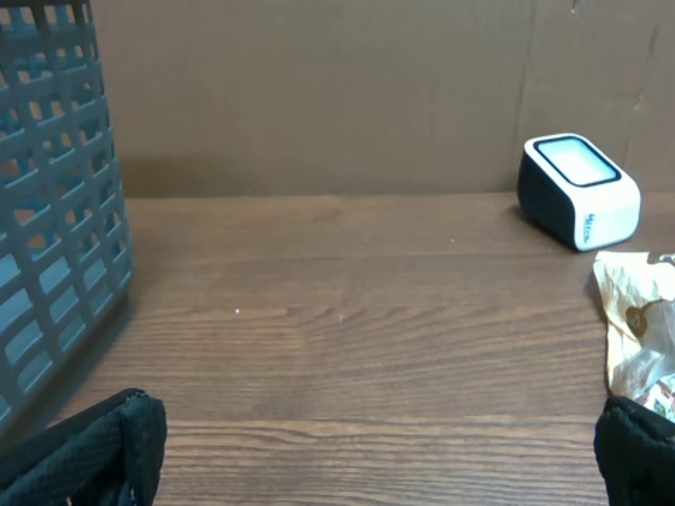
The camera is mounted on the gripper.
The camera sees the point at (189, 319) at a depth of 16.0 in.
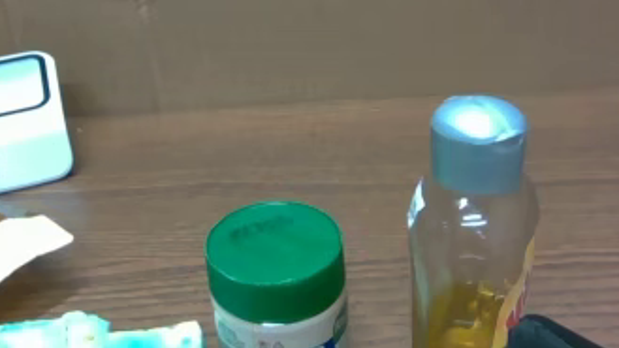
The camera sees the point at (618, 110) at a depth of 22.5 in.
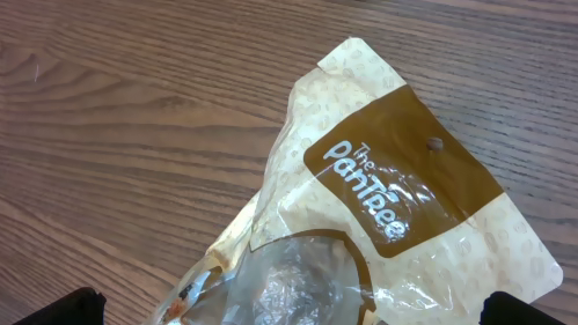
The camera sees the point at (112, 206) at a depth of 11.0 in.
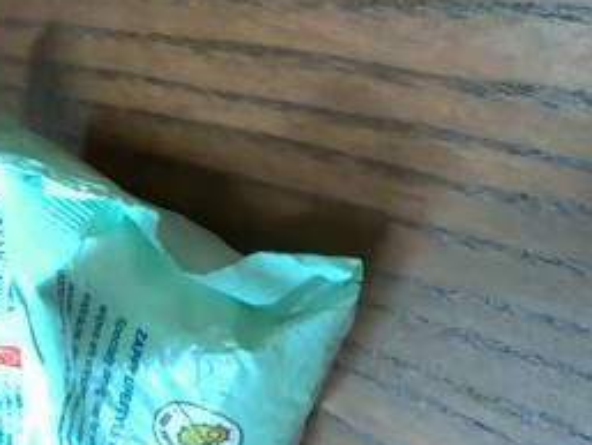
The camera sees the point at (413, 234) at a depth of 4.3 in.
